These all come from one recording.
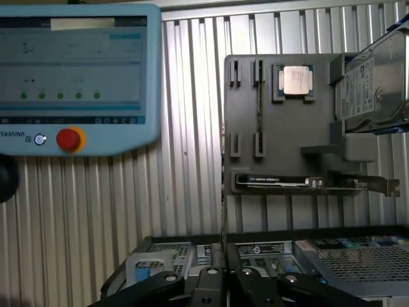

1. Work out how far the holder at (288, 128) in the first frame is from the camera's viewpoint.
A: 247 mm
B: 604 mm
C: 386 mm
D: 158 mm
C
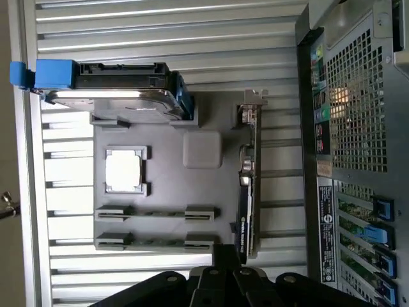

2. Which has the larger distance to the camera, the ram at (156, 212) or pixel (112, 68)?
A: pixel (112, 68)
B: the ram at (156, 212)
B
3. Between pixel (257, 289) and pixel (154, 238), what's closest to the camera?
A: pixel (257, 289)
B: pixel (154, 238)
A
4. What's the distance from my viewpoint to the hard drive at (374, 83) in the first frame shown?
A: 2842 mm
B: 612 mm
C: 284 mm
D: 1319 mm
C
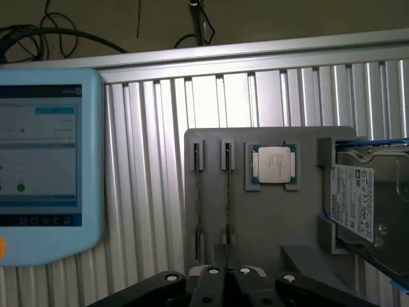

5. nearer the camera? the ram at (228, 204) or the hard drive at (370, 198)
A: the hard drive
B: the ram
A
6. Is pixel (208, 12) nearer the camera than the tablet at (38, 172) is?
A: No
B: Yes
A
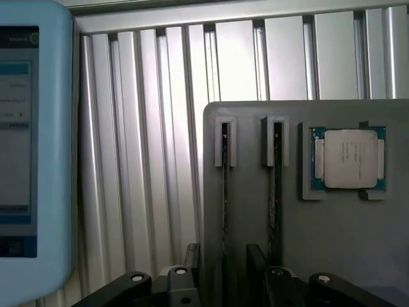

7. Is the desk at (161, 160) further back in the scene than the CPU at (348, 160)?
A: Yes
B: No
A
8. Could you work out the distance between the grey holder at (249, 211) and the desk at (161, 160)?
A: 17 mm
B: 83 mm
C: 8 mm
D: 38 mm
B
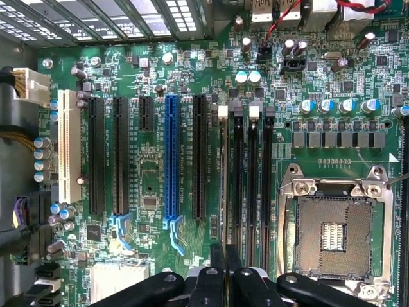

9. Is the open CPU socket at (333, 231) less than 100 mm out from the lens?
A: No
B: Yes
A
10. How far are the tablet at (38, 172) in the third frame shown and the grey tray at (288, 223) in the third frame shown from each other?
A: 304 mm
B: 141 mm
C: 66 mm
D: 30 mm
A
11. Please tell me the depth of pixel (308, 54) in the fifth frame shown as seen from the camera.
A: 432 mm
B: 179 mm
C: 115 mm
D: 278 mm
B
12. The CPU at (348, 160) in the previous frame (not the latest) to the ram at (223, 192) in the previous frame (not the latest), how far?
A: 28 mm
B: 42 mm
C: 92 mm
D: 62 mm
C
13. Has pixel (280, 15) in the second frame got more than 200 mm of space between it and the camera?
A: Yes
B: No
A
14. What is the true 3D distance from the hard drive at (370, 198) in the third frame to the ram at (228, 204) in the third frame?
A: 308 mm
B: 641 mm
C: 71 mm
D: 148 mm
D
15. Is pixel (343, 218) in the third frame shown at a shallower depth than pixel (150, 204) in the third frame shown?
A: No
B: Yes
B
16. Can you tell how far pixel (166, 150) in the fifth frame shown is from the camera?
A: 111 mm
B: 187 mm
B
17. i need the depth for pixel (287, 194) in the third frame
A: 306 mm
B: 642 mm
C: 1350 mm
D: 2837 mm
A
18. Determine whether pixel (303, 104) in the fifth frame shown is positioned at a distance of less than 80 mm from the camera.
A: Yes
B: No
B
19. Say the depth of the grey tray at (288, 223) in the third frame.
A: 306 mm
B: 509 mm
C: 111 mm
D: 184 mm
A
